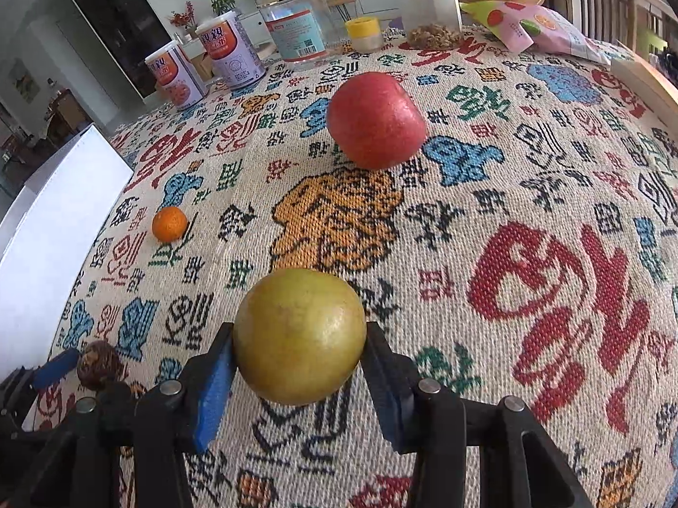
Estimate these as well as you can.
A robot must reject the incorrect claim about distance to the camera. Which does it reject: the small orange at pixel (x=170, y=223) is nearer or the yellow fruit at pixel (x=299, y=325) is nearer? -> The small orange is nearer.
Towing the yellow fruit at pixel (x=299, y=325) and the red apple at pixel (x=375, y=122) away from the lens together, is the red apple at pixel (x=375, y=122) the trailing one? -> No.
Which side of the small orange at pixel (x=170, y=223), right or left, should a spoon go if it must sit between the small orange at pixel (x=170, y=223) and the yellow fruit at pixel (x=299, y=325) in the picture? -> Right.
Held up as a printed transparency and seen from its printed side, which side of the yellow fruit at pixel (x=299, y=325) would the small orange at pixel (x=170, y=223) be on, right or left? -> Left.
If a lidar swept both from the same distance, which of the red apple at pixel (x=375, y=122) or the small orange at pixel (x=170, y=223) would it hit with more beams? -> The red apple.
